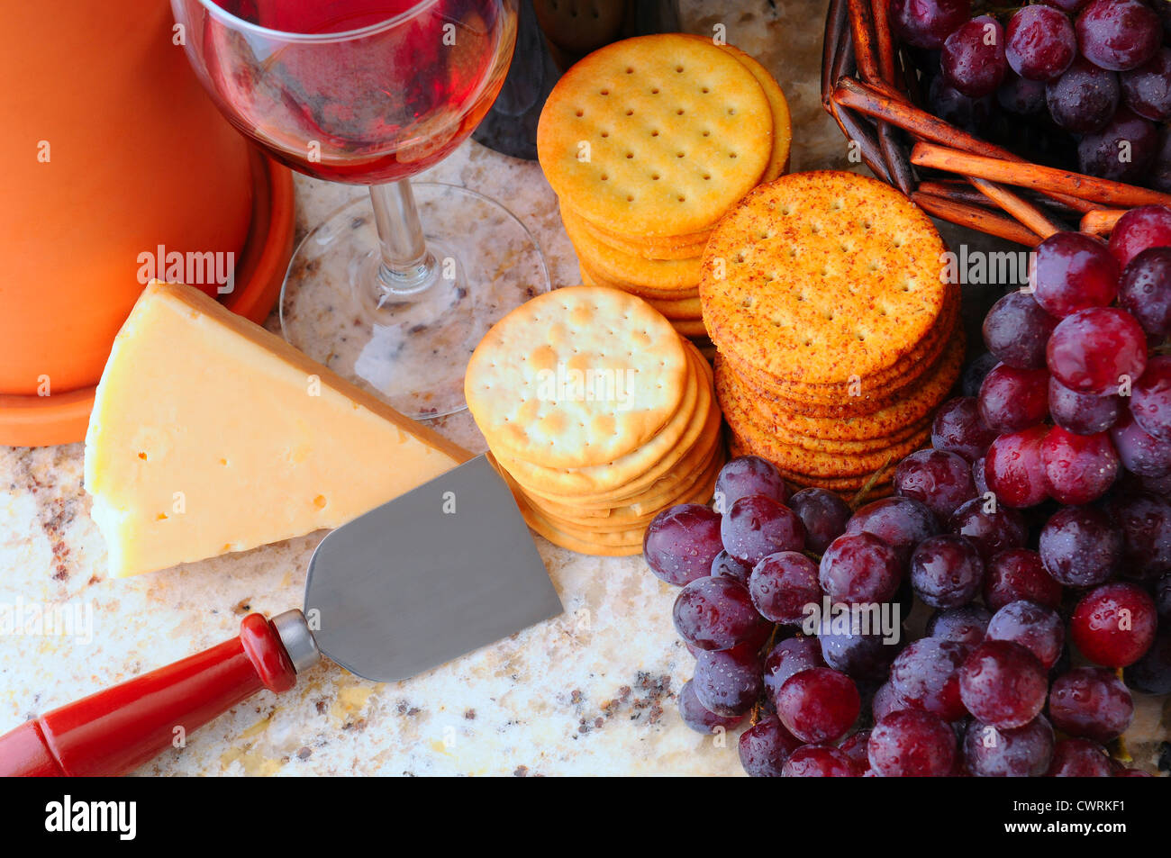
distance from the round cracker with holes @ (x=823, y=279) to the metal blade of cheese knife @ (x=426, y=577) = 0.13 m
distance from the wine glass stem @ (x=401, y=242) to the wedge of cheese @ (x=233, y=440) = 0.08 m
distance from the red grape @ (x=1097, y=350) to pixel (x=740, y=678) = 0.11 m
distance from pixel (x=605, y=37) to the wine glass base @ (x=414, y=322) = 0.10 m
distance from pixel (x=505, y=10) to pixel (x=505, y=294) = 0.10 m
the round cracker with holes @ (x=823, y=279) distance from lens = 0.45 m
